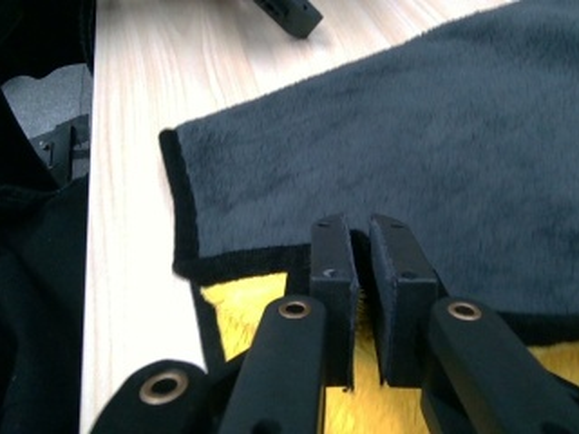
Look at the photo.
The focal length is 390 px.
Along the viewing direction, how far away is the cloth at pixel (x=478, y=136) in mm? Answer in JSON.
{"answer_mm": 171}
Estimate the camera's range to the point at (x=464, y=320). Report lengths in mm. Answer in JSON.
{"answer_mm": 65}
Estimate depth: the point at (x=418, y=185). Report lengths in mm. Answer in JSON.
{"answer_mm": 167}
